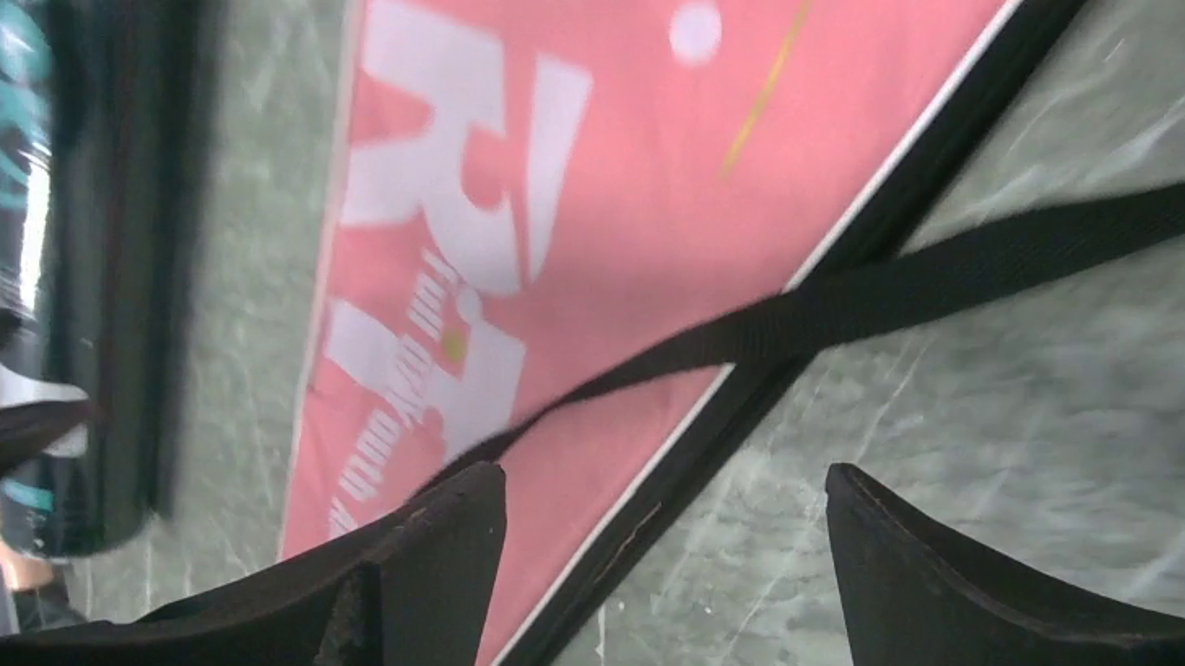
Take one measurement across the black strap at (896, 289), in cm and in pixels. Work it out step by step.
Real size ≈ 1.8 cm
Endpoints: (886, 261), (909, 325)
Size in the image = √((909 − 886)² + (325 − 261)²) = 68 px
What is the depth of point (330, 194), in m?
0.291
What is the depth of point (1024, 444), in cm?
18.0
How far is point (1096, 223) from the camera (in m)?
0.162
